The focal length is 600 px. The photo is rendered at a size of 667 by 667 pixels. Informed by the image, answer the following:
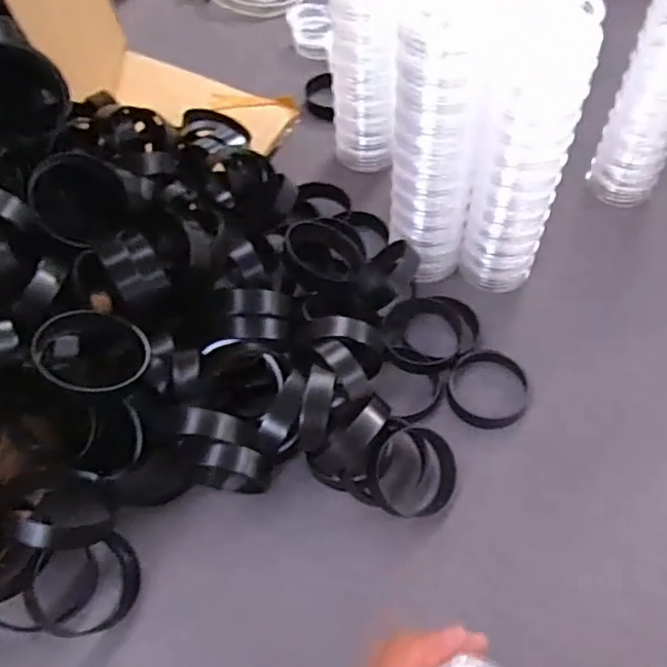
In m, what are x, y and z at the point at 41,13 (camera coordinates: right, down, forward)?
(-0.235, -0.258, 0.552)

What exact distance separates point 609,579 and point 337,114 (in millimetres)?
517

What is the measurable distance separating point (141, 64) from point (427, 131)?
0.416 meters

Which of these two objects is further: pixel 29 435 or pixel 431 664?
pixel 29 435

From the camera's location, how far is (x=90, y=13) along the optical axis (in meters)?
0.653

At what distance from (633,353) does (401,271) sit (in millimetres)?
222

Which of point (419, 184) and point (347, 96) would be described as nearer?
point (419, 184)

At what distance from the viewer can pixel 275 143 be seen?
0.692 meters

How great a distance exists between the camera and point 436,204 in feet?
1.718

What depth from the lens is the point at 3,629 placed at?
1.319 ft

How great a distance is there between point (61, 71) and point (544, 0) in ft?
1.324

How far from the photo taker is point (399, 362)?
509 mm

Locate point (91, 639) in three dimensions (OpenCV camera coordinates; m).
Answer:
(-0.161, 0.210, 0.404)

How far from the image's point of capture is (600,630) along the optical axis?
0.384m

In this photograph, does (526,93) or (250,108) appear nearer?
(526,93)

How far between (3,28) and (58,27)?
56 mm

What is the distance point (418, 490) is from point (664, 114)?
430 millimetres

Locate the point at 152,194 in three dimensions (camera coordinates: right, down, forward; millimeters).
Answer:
(-147, -112, 534)

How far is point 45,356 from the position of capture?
0.426 meters

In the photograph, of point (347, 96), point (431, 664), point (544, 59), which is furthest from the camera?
point (347, 96)

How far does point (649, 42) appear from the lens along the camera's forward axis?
529mm

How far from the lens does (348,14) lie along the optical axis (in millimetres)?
564

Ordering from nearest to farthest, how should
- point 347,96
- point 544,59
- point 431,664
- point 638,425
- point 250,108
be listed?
1. point 431,664
2. point 544,59
3. point 638,425
4. point 347,96
5. point 250,108
